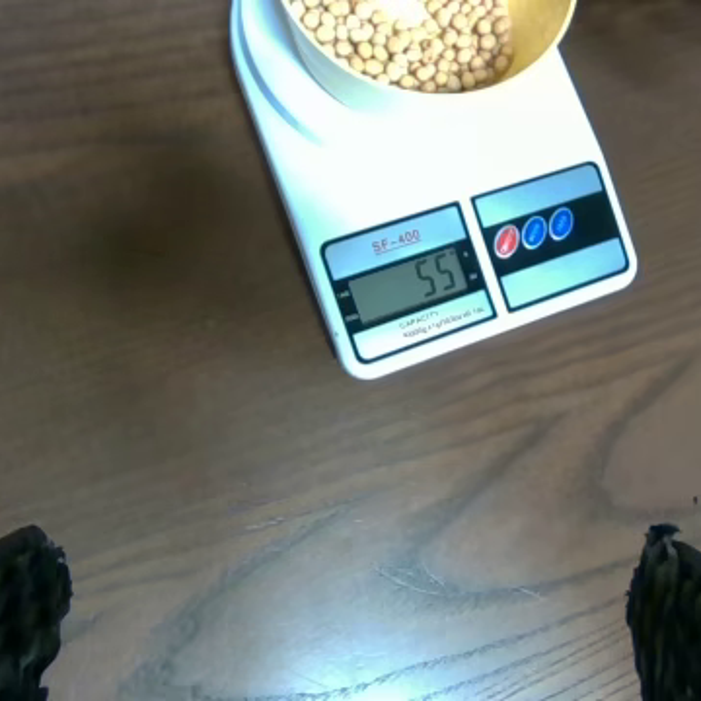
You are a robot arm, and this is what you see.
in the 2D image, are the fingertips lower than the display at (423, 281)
Yes.
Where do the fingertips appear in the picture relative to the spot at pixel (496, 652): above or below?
Above.
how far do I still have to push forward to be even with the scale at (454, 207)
21.2 cm.
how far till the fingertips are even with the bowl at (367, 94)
18.0 cm.
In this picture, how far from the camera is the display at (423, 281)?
28.1 cm.
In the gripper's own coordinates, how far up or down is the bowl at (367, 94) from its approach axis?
Up 5.5 cm.
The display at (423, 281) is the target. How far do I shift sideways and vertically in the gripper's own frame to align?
Right 2.9 cm and down 2.4 cm.
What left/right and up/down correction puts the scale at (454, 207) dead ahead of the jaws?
Right 4.3 cm and up 0.5 cm.
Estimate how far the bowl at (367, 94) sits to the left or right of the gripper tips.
Right 0.4 cm.
